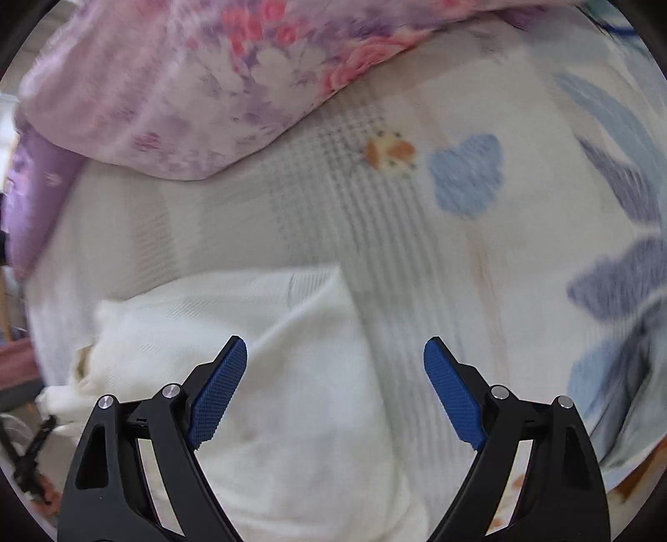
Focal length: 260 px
Q1. Guess how far the spot at [401, 408] is from the lens. Tell me briefly.
A1. 199 mm from the camera.

Q2. Estimate the camera's range to the spot at [262, 167]. Tell me briefly.
A2. Approximately 197 mm.

Q3. Let me know whether the spot at [356, 101] is farther from the camera than 300 mm. Return a boolean.
A3. false

